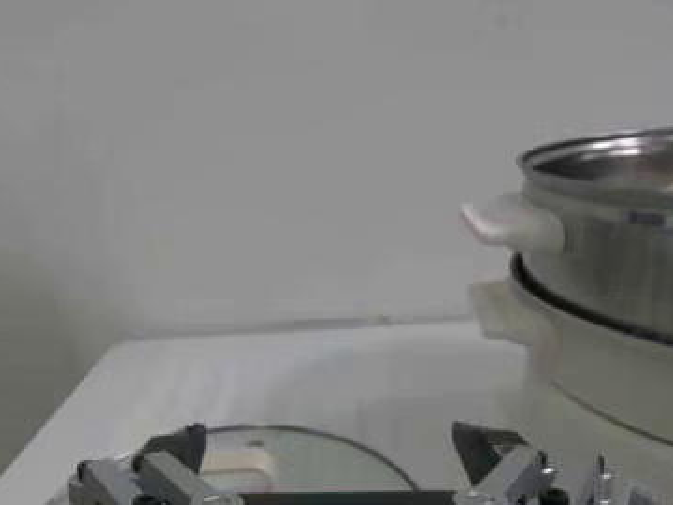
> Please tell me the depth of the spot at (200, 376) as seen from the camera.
634 millimetres
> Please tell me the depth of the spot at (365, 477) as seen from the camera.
442 millimetres
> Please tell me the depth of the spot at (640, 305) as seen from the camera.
310 millimetres
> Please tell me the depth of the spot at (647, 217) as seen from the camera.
301 millimetres
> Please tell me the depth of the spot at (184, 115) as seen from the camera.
686 millimetres
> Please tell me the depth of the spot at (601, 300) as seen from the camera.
329 millimetres
